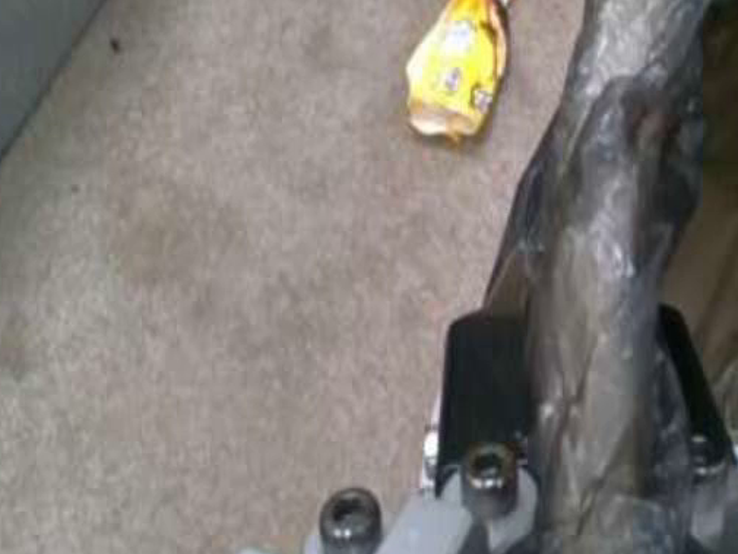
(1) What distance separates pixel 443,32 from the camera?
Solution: 578 mm
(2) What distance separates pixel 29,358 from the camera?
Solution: 508 mm
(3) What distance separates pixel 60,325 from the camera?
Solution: 518 mm
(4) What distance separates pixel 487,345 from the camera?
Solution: 123 mm
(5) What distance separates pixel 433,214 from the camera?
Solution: 538 mm
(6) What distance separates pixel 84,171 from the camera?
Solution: 572 mm
